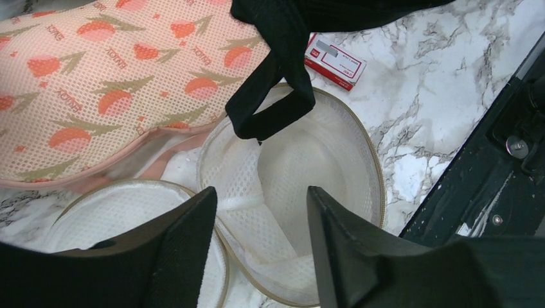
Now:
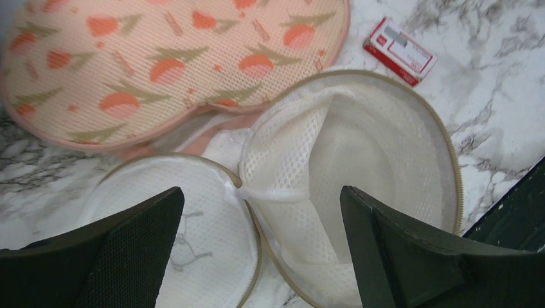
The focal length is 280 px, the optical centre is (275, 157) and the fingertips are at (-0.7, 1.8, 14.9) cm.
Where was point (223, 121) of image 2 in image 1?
[177, 143]
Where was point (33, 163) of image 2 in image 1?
out of view
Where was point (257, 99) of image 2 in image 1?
[206, 118]
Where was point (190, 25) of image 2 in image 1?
[133, 58]
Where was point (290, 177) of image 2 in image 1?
[242, 185]
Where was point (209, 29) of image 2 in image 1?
[152, 59]
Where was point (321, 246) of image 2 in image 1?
[279, 244]
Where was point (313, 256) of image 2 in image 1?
[274, 255]
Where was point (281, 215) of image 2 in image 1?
[238, 221]
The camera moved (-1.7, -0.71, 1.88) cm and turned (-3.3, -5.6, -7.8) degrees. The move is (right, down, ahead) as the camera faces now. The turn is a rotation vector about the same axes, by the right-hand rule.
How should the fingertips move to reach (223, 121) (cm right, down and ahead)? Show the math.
Match in image 1: (177, 143)
Lens distortion: small
With the camera's turn undone = (177, 143) rotated by (3.3, 5.6, 7.8) degrees = (210, 116)
Parallax in x = 210 - 223 = -13 px
Pixels from centre = 210 - 275 = -65 px
Depth = (focal length * move right - pixels from centre * move ahead) / parallax = (280 * (-1.7) - (-65) * 1.88) / (-13) = (-476 - (-122.2)) / (-13) = -353.8 / (-13) = 27.2 cm
Right of the camera = (x - centre x) * depth / focal length = (223 - 275) * 27.2 / 280 = -5.1 cm
Down from the camera = (y - centre y) * depth / focal length = (121 - 157) * 27.2 / 280 = -3.5 cm
Offset = (right, down, depth) - fingertips = (-5.1, -3.5, 27.2) - (-0.7, 1.8, 14.9) = (-4.4, -5.3, 12.3) cm
Would the fingertips close on that exact spot? no
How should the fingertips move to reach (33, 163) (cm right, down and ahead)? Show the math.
Match in image 1: out of view, so can't triangulate
Depth ≈ 25.6 cm
Right of the camera ≈ -22.5 cm
Down from the camera ≈ 0.6 cm
Offset = (right, down, depth) - fingertips = (-22.5, 0.6, 25.6) - (-0.7, 1.8, 14.9) = (-21.8, -1.2, 10.7) cm
Would the fingertips close on that exact spot? no
